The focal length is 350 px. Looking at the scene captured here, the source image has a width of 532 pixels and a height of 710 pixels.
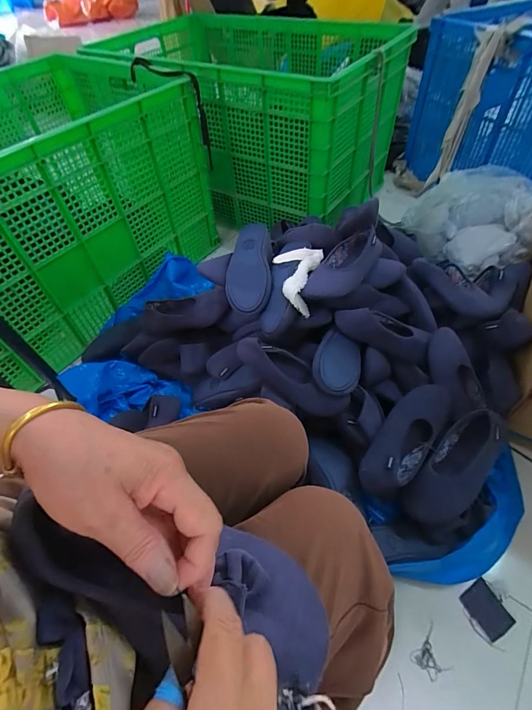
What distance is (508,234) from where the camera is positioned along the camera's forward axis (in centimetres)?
103.0

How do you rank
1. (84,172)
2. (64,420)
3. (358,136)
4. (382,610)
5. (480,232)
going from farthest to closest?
(358,136)
(480,232)
(84,172)
(382,610)
(64,420)

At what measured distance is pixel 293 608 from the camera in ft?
0.786

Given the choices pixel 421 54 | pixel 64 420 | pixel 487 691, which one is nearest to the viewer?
pixel 64 420

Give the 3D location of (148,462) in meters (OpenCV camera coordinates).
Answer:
(-0.068, 0.062, 0.201)

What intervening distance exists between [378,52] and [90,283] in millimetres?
1055

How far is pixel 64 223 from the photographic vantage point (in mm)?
878

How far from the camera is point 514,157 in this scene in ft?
4.133

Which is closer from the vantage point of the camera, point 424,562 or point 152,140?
point 424,562

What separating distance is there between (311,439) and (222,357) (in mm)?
277

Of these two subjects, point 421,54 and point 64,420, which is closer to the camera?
point 64,420

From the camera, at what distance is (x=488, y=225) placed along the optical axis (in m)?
1.068

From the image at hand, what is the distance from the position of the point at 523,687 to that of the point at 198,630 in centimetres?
72.9

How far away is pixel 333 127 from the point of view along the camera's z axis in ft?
3.238

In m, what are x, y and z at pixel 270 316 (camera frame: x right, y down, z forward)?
(0.010, -0.087, 0.782)

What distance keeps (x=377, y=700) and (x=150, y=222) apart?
1.235m

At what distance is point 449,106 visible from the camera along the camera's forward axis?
4.941ft

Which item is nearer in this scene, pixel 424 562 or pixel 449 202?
pixel 424 562

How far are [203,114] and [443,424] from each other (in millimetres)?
1112

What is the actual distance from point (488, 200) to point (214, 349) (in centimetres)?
102.2

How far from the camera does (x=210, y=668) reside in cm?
16.5

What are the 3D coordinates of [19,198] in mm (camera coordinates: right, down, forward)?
(-546, -347, 773)

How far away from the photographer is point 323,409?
0.720 meters
